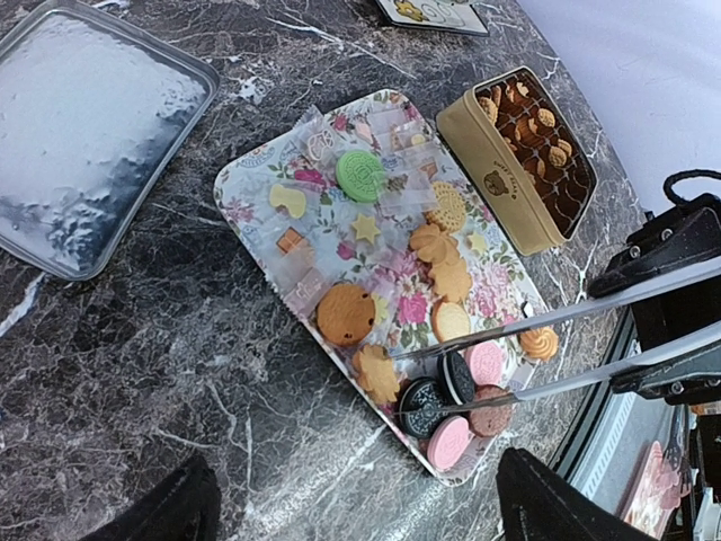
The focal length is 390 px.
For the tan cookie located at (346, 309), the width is 3.8cm.
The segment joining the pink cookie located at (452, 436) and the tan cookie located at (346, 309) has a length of 12.8cm.
